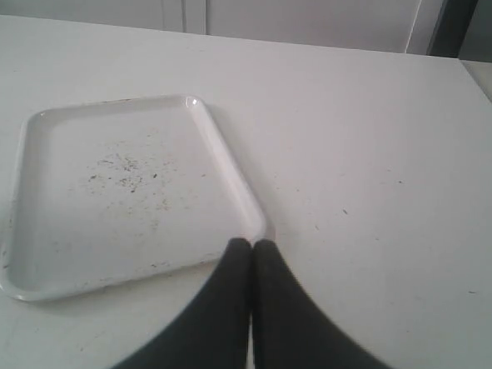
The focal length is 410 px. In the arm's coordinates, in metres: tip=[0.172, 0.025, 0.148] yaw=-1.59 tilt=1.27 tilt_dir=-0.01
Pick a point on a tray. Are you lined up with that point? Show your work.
Tray: pixel (37, 253)
Where the gripper would land, going straight down: below the picture
Gap right in the picture ≈ -0.163 m
Gap up in the picture ≈ 0.132 m
Picture right, in the arm's axes = (cos(yaw), sin(yaw)) = (cos(-1.59), sin(-1.59)) = (-0.019, -1.000)
Picture up, in the arm's axes = (-sin(yaw), cos(yaw)) = (1.000, -0.019)
Move = gap right × picture right + gap up × picture up = -0.163 × (-0.019, -1.000) + 0.132 × (1.000, -0.019) = (0.135, 0.160) m
Goal = tip + move = (0.172, 0.025) + (0.135, 0.160) = (0.307, 0.185) m
Length of the move = √(0.135² + 0.160²) = 0.209 m
Lined up (within 0.02 m)? 0.209 ≥ 0.02, so no
